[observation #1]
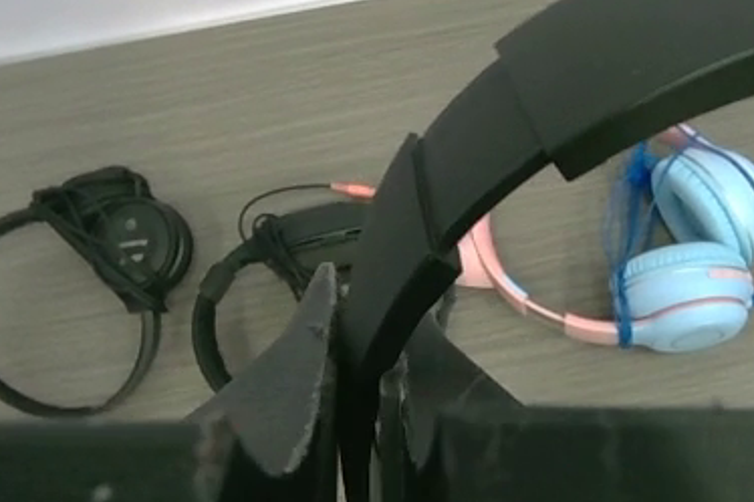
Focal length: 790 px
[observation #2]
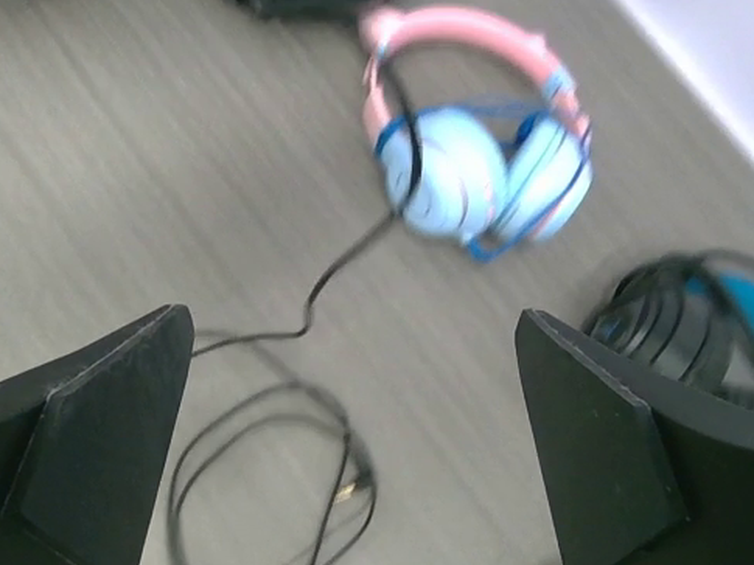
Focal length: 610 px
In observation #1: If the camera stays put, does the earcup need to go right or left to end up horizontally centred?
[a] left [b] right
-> [a] left
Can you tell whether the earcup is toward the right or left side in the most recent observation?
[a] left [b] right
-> [b] right
